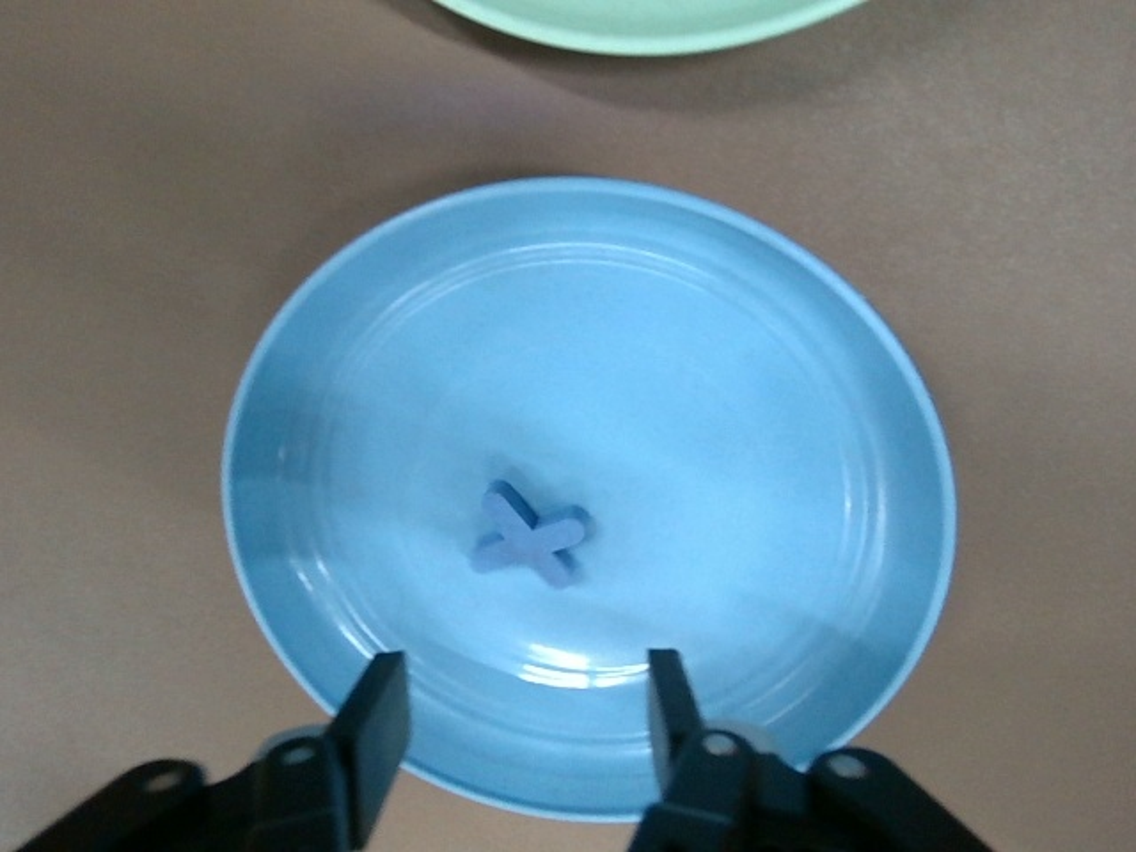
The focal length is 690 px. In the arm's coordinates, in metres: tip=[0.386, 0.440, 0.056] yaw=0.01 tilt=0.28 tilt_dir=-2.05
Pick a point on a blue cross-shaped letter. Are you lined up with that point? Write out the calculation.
Blue cross-shaped letter: at (535, 542)
Spot straight below the gripper: (554, 575)
Offset right in the image ≈ -0.006 m
Offset up in the image ≈ 0.012 m
Image right, in the arm's axes = (cos(yaw), sin(yaw)) = (cos(0.01), sin(0.01)) = (1.000, 0.010)
Image up, in the arm's axes = (-sin(yaw), cos(yaw)) = (-0.010, 1.000)
Move = offset right · image right + offset up · image up = -0.006 · (1.000, 0.010) + 0.012 · (-0.010, 1.000) = (-0.006, 0.012) m
Goal = tip + move = (0.386, 0.440) + (-0.006, 0.012) = (0.380, 0.452) m
Distance to move = √((-0.006)² + 0.012²) = 0.013 m
Lined up (within 0.02 m)? 0.013 < 0.02, so yes
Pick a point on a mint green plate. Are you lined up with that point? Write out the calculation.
Mint green plate: at (629, 27)
Spot straight below the gripper: (554, 575)
Offset right in the image ≈ 0.019 m
Offset up in the image ≈ 0.142 m
Image right, in the arm's axes = (cos(yaw), sin(yaw)) = (cos(0.01), sin(0.01)) = (1.000, 0.010)
Image up, in the arm's axes = (-sin(yaw), cos(yaw)) = (-0.010, 1.000)
Move = offset right · image right + offset up · image up = 0.019 · (1.000, 0.010) + 0.142 · (-0.010, 1.000) = (0.018, 0.142) m
Goal = tip + move = (0.386, 0.440) + (0.018, 0.142) = (0.404, 0.582) m
Distance to move = √(0.018² + 0.142²) = 0.143 m
Lined up (within 0.02 m)? 0.143 ≥ 0.02, so no
